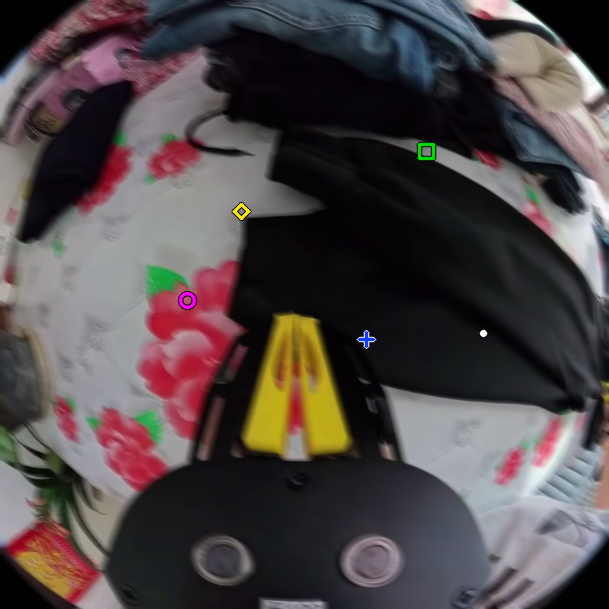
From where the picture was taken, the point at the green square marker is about 18.9 cm away.
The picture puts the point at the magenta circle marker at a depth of 16.8 cm.
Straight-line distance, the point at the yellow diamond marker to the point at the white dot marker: 26.3 cm.
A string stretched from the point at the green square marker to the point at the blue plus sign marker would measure 23.3 cm.
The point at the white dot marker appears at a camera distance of 16.7 cm.
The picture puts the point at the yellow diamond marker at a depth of 17.5 cm.
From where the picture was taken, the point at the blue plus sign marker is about 16.8 cm away.
